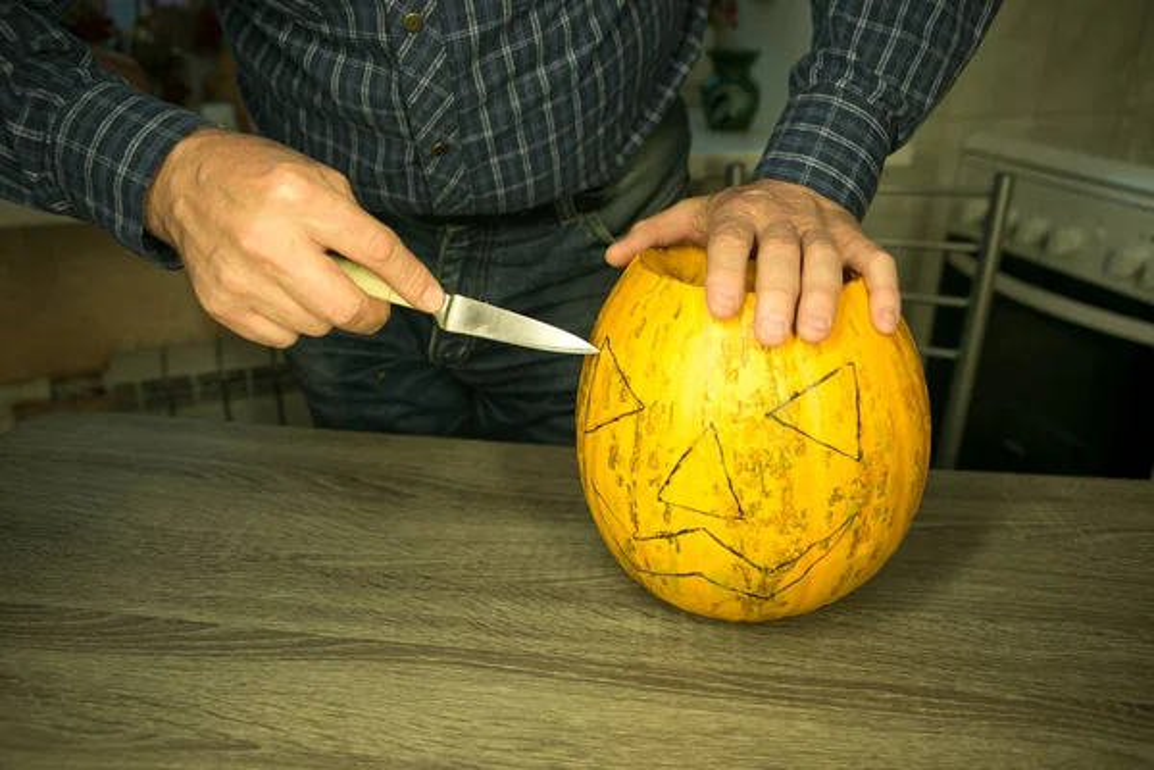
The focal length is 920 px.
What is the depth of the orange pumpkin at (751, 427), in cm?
63.0
